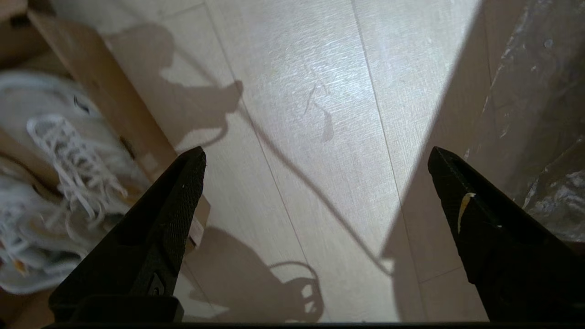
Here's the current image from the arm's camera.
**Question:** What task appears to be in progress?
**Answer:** The task appears to involve packing or unpacking white shoes in a cardboard box.

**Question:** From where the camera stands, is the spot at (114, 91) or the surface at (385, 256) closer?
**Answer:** the spot at (114, 91)

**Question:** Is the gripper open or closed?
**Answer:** The gripper is open.

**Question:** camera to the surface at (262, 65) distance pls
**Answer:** 438 millimeters

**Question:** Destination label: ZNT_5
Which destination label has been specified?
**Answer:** The specified destination label is ZNT_5.

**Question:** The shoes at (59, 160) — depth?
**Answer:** 365 millimeters

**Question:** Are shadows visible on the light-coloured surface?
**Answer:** Yes, shadows are visible.

